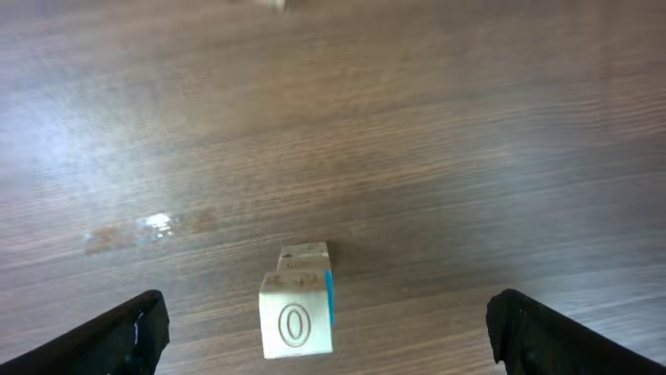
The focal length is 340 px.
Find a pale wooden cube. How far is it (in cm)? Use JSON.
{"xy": [295, 310], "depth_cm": 14.6}
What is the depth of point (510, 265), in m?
0.247
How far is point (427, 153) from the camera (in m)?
0.237
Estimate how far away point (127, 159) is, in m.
0.225
